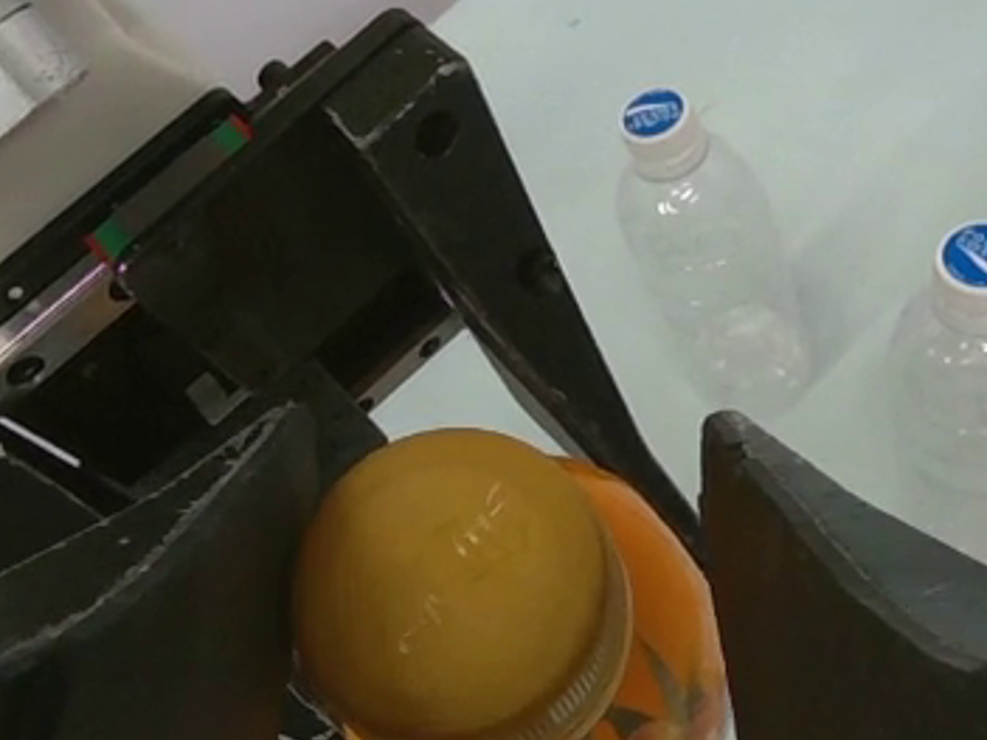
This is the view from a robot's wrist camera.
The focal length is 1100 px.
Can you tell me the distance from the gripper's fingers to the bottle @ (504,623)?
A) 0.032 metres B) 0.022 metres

A

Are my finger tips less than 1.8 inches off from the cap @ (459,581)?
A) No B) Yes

B

